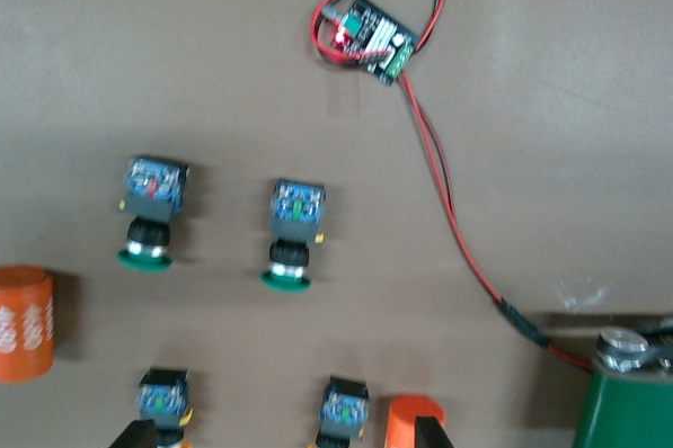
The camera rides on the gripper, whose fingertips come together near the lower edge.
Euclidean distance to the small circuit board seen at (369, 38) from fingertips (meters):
0.242
